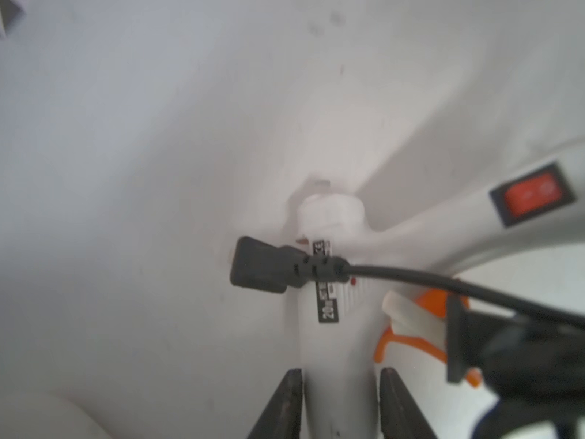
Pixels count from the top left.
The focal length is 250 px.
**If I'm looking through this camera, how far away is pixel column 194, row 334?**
Around 13.2 centimeters.

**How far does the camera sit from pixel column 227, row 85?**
Around 15.7 centimeters.

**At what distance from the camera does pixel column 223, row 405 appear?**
Around 12.2 centimeters.

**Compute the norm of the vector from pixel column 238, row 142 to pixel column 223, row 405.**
Around 12.9 centimeters.

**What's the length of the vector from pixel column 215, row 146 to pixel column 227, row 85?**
Around 3.8 centimeters.

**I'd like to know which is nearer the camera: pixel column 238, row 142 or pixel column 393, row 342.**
Pixel column 393, row 342.

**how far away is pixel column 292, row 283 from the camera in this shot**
Around 10.1 centimeters.

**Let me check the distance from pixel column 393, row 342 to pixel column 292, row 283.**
Around 5.2 centimeters.

